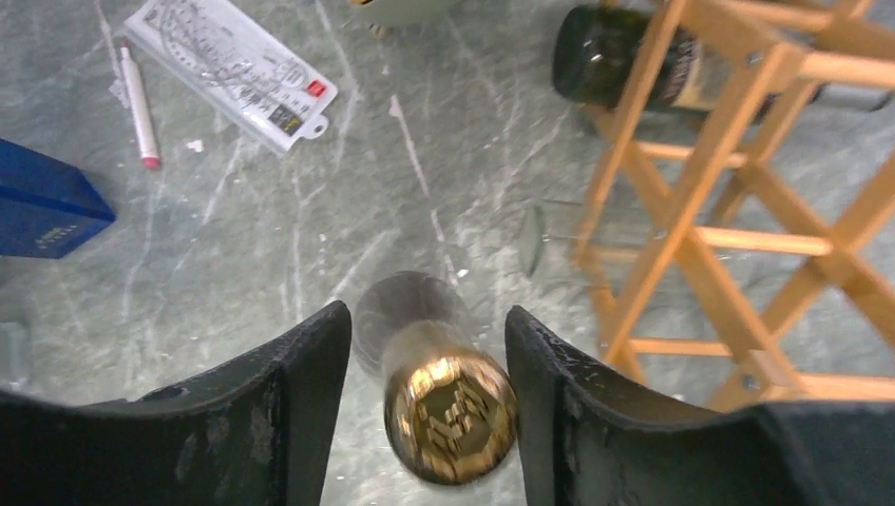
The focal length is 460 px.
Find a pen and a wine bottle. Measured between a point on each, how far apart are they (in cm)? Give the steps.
Pen: pixel (150, 158), depth ≈ 38.0 cm
Wine bottle: pixel (601, 31), depth ≈ 33.9 cm
Gap across the image ≈ 37.5 cm
Depth gap = 38.0 - 33.9 = 4.1 cm
Straight-line distance = √(gap across the image² + depth gap²) = √(37.5² + 4.1²) = 37.7 cm
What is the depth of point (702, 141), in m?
0.246
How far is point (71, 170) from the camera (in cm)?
36.2
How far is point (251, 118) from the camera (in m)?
0.396
